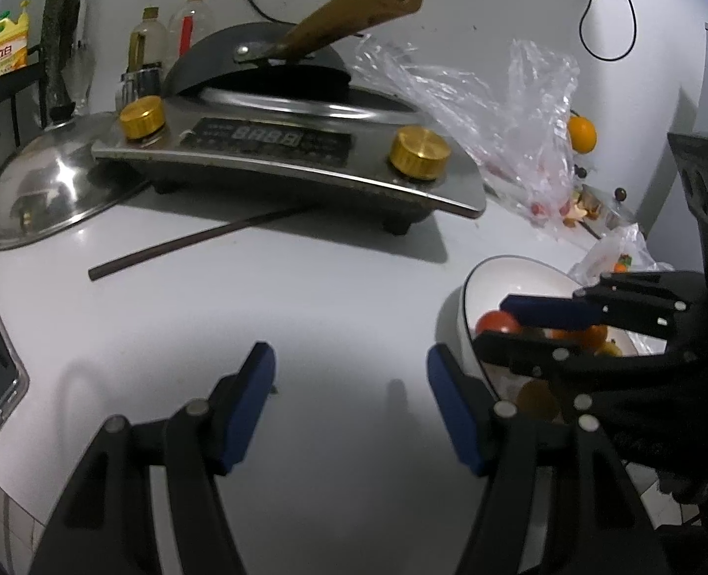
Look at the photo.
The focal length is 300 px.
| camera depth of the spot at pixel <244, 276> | 18.7 centimetres |
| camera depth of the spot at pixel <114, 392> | 10.8 centimetres |
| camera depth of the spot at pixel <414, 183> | 18.9 centimetres |
